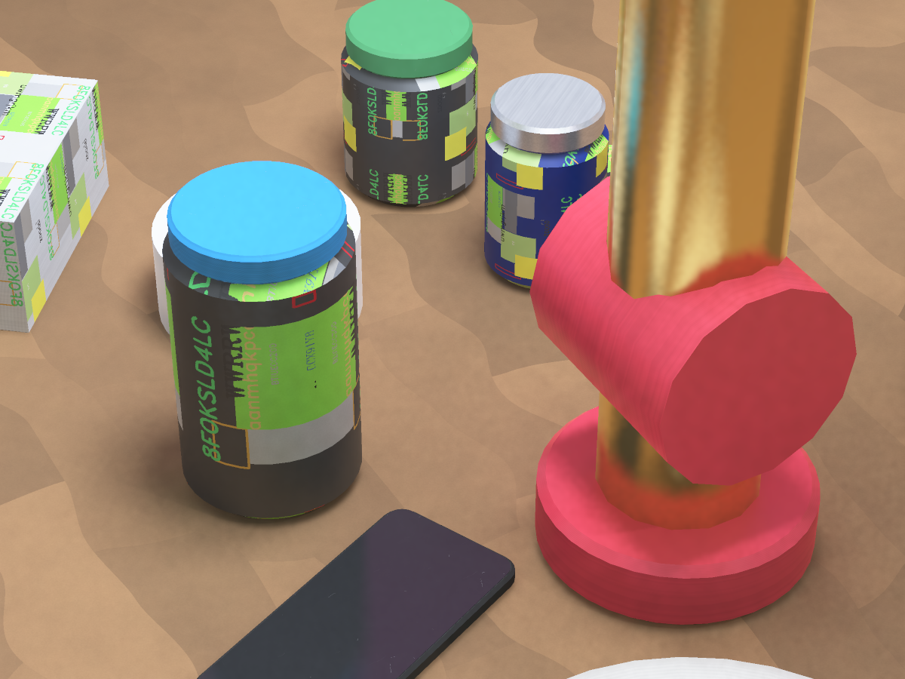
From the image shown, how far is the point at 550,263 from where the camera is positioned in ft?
3.205

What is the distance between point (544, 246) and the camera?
3.220 feet

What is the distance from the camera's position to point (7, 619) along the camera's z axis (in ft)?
3.291

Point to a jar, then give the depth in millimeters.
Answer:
[409,101], 1213 millimeters

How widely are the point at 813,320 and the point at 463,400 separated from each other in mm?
242

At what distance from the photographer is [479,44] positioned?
4.601 ft

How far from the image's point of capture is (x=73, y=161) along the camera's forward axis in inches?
47.61

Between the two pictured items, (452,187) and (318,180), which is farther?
(452,187)

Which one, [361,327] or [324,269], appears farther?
[361,327]

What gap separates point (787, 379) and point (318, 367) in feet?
0.676

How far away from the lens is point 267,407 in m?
1.008

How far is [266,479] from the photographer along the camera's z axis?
1033mm

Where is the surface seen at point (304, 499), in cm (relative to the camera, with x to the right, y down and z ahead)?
(-6.7, 7.2, 104.5)

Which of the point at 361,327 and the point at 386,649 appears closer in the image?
the point at 386,649

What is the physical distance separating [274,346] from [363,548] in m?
0.104

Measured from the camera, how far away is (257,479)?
40.67 inches

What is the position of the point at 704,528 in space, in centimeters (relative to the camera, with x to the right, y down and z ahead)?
(10.9, 8.2, 99.7)

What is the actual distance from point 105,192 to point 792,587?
1.537ft
